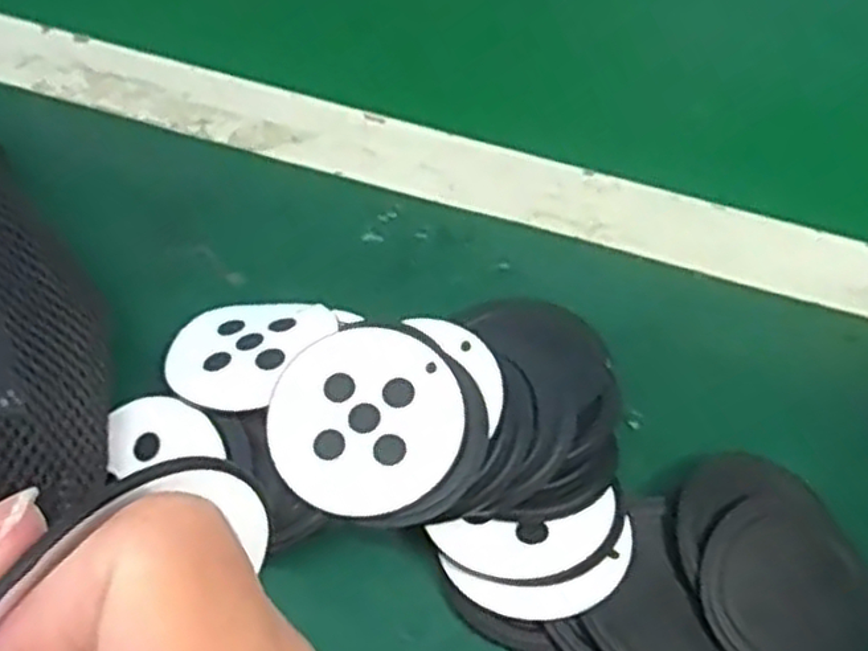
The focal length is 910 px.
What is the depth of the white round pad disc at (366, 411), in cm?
29.1
